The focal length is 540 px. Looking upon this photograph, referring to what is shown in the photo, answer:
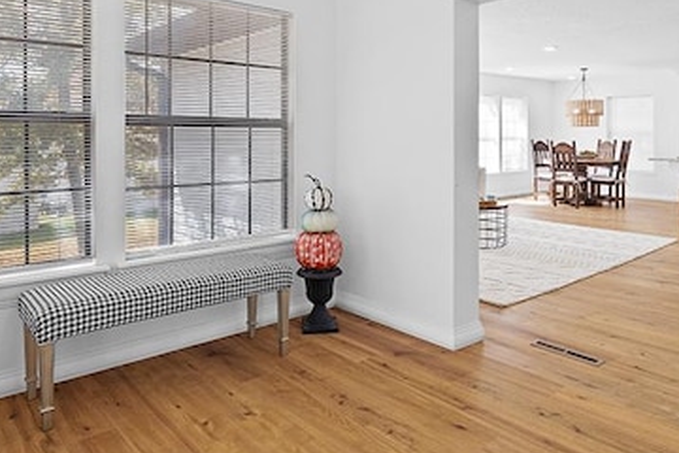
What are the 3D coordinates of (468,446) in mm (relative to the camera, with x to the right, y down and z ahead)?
(546, 906, 2374)

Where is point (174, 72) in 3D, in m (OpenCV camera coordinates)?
(-1.00, -0.95, 3.24)

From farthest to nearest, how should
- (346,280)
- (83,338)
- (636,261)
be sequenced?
(636,261), (346,280), (83,338)

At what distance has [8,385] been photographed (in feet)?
9.33

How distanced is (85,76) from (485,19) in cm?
422

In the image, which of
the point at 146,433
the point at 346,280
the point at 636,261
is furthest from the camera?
the point at 636,261

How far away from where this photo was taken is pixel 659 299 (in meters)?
4.33

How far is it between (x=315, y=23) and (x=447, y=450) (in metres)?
2.89

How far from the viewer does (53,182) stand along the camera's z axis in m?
2.91

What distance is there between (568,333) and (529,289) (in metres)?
0.97

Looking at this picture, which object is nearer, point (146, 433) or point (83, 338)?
point (146, 433)

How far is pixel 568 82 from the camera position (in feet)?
37.6

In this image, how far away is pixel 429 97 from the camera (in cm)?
334

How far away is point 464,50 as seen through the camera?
3207 mm

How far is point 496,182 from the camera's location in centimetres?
1094

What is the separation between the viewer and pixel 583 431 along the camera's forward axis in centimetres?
249

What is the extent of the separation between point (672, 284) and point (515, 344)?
2216mm

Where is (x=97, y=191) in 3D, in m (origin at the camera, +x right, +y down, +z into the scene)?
(-1.34, -0.21, 3.02)

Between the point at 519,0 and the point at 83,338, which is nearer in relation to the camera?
the point at 83,338

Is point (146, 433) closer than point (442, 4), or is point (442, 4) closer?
point (146, 433)

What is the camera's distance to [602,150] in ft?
32.9

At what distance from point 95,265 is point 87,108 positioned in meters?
0.87

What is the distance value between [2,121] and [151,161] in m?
0.78
